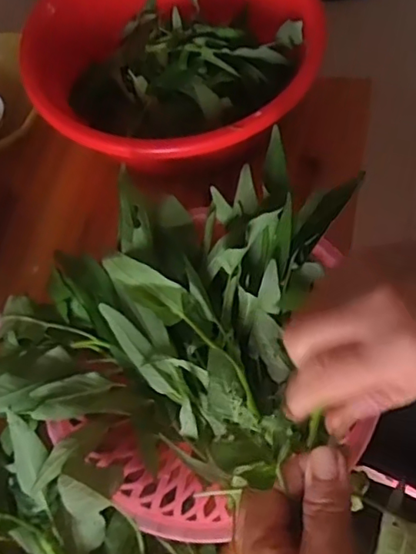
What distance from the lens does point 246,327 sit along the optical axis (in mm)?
455

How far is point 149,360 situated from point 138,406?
0.039 metres

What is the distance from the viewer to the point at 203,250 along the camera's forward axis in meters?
0.482

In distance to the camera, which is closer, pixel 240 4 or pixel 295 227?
pixel 295 227

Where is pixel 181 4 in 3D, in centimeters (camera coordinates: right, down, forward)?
(-3.2, -33.3, 69.6)

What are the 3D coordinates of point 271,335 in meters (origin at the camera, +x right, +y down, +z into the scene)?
(0.049, 0.045, 0.436)

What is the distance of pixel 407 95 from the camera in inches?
75.41

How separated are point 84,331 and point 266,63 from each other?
33.3 centimetres

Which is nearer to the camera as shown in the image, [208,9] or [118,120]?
[118,120]

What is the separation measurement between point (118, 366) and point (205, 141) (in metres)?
0.210

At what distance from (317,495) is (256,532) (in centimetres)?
3.5

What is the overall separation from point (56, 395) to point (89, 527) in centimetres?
10.0

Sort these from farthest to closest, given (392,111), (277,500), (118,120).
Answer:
1. (392,111)
2. (118,120)
3. (277,500)

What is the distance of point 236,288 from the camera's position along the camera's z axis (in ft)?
1.506

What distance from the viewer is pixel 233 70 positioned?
22.71 inches

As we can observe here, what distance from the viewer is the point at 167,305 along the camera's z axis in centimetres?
45.0

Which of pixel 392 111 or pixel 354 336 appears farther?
pixel 392 111

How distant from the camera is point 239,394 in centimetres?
28.1

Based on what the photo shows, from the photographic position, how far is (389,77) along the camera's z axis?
1853 millimetres

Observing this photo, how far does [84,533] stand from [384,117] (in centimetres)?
181.5

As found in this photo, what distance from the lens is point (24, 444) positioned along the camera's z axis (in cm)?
43.4

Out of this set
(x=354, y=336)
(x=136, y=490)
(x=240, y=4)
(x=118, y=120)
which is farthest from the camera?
(x=240, y=4)

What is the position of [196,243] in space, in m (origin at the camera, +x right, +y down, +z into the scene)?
(-0.009, -0.029, 0.483)
